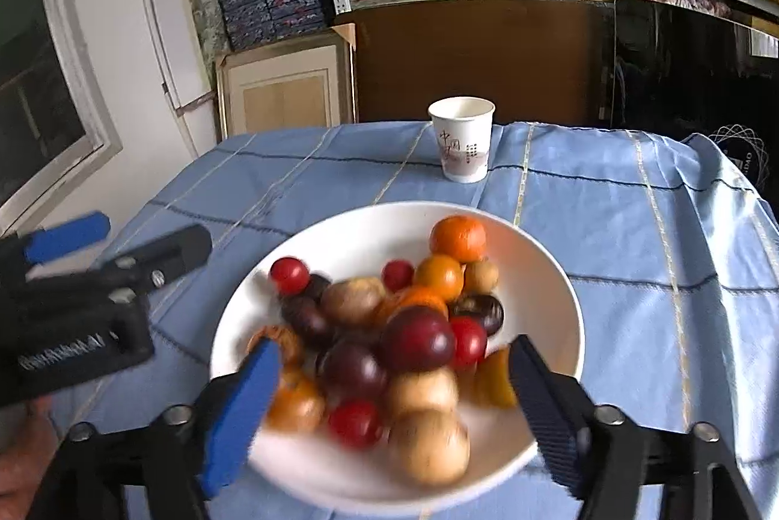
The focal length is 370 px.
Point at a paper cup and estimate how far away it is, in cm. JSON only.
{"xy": [461, 120], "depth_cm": 36.2}
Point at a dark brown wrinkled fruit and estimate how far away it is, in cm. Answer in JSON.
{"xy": [301, 310], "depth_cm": 24.0}
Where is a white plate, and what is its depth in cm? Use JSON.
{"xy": [354, 242], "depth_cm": 33.2}
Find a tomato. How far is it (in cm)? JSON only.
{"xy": [291, 275], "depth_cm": 26.7}
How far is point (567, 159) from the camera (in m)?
0.423
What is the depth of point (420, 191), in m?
0.419
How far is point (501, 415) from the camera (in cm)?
20.2
